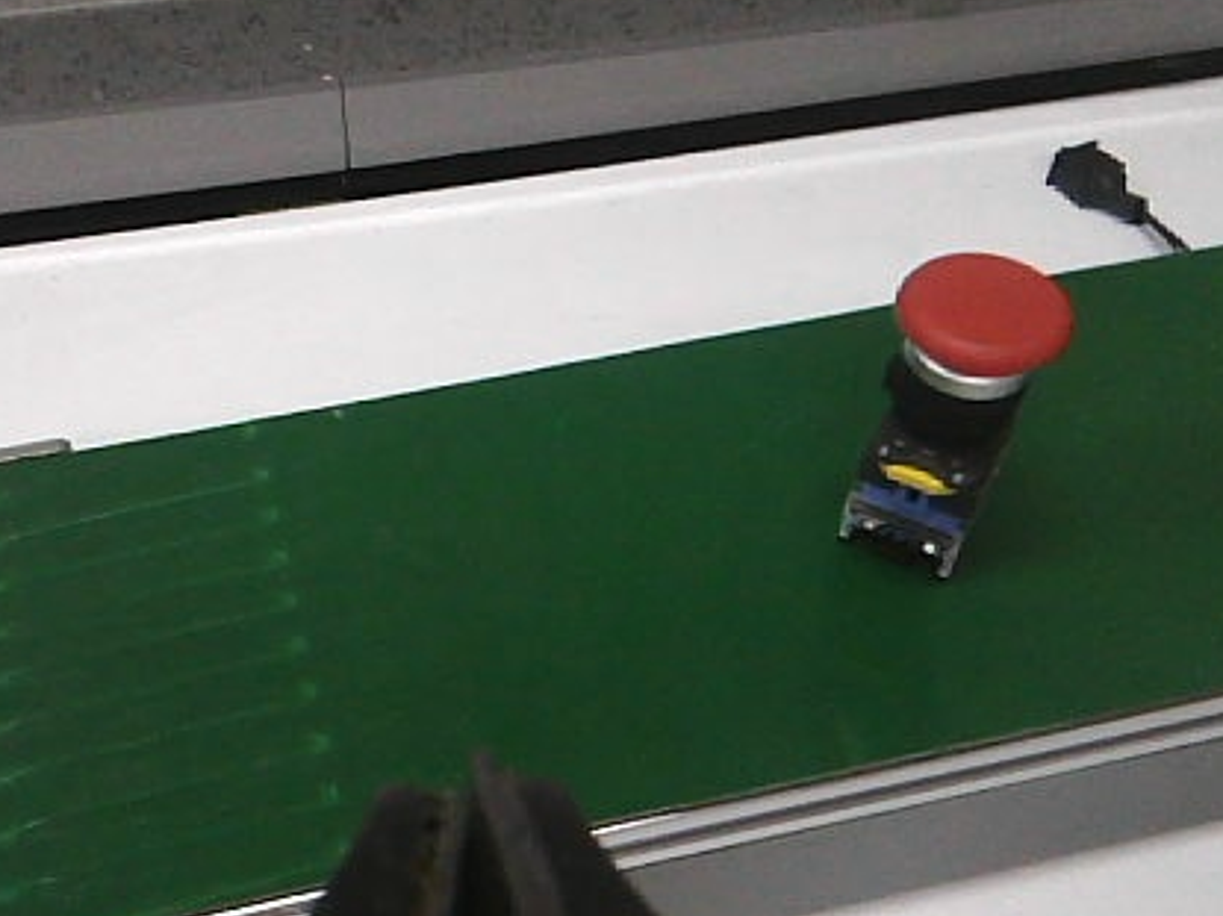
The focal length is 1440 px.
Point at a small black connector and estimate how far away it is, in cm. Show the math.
Position in the image: (1083, 172)
Edge pixels: (1056, 153), (1181, 237)
Span in pixels = √((1181 − 1056)² + (237 − 153)²) = 151 px
Physical span ≈ 5.8 cm
Depth = focal length × physical span / span in pixels = 1440 × 5.8 / 151 = 55.3 cm
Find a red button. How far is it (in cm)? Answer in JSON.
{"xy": [982, 316], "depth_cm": 31.1}
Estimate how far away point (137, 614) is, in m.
0.37
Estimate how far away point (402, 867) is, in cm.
9.7
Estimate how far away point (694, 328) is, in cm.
54.0
